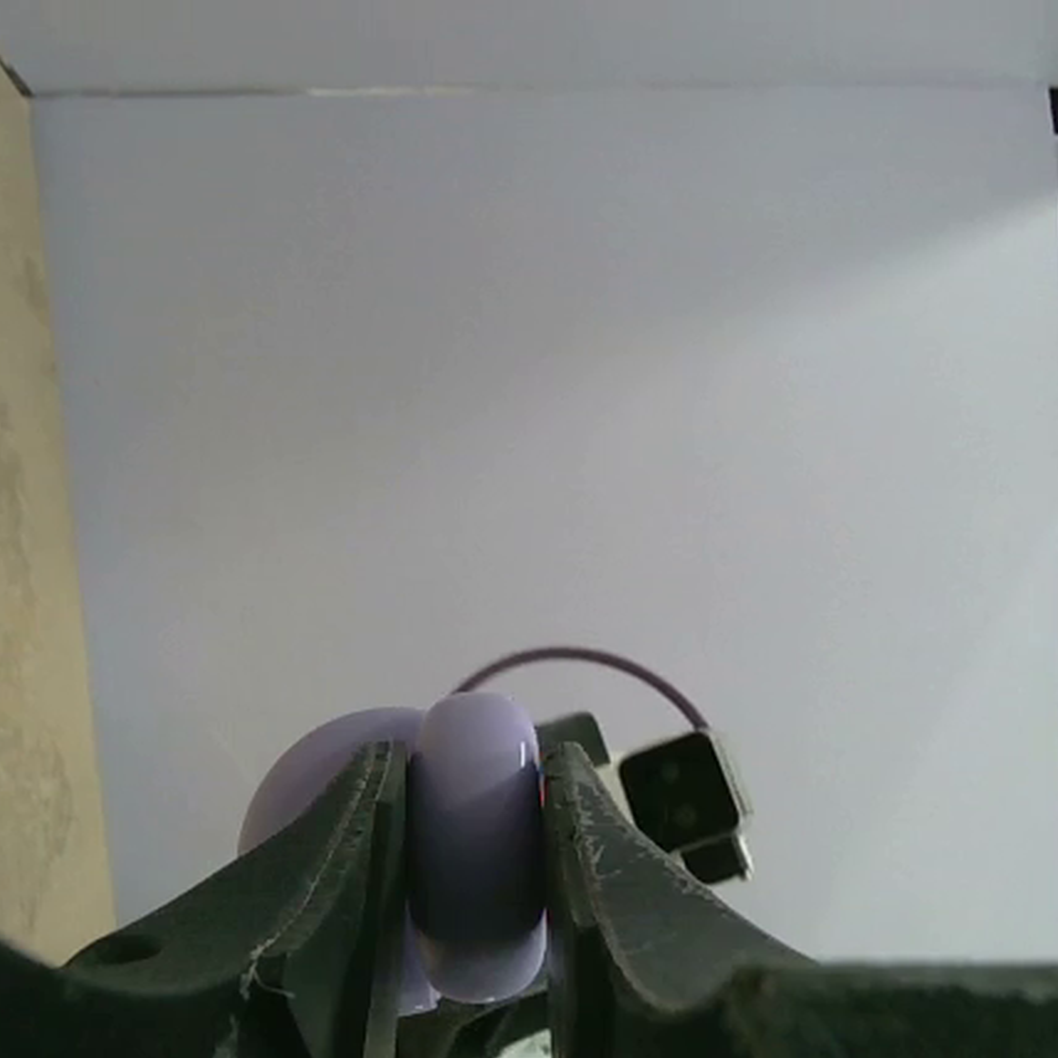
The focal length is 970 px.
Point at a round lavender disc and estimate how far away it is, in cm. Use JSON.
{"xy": [473, 821], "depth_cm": 13.4}
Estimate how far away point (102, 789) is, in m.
0.754
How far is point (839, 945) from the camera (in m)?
0.896
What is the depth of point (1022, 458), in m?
0.929
